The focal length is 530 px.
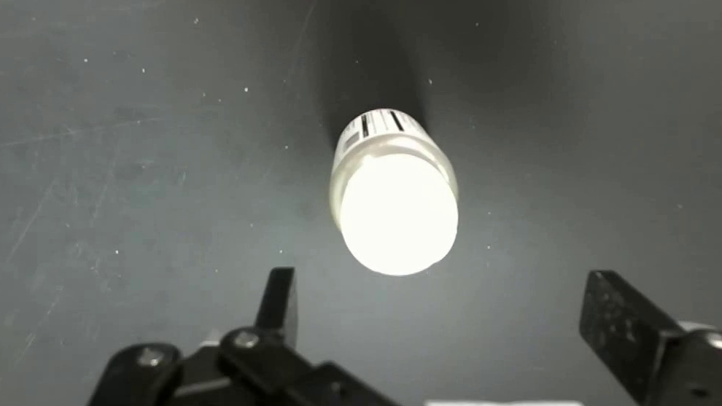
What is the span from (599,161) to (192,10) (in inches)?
8.78

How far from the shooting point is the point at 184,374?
4.18 inches

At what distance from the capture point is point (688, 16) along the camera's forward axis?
10.61 inches

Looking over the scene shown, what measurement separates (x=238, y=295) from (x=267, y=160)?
0.083m

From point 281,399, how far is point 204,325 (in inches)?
9.50

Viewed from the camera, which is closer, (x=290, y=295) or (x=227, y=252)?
(x=290, y=295)

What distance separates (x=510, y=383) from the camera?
1.087 feet

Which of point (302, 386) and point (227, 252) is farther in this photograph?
point (227, 252)

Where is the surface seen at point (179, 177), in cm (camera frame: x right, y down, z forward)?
(-9.8, -1.4, 28.8)

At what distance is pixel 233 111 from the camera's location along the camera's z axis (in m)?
0.278

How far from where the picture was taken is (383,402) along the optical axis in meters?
0.087

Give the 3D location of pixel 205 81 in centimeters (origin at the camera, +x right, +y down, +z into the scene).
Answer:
(-7.9, -6.2, 27.4)

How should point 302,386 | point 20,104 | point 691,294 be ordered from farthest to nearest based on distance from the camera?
point 691,294 > point 20,104 > point 302,386

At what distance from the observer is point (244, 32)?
0.267 metres

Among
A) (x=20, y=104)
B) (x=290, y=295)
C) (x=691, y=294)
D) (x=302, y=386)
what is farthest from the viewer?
(x=691, y=294)

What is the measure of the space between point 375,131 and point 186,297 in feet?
0.547

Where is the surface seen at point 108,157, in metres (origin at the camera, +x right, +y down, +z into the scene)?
(-0.136, -0.024, 0.284)

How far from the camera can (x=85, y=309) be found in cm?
31.1

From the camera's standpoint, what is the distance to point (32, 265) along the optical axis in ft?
0.990

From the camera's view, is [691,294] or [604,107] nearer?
[604,107]

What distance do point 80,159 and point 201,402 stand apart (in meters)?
0.222

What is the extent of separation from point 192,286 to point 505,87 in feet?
0.670

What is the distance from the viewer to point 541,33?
271 mm
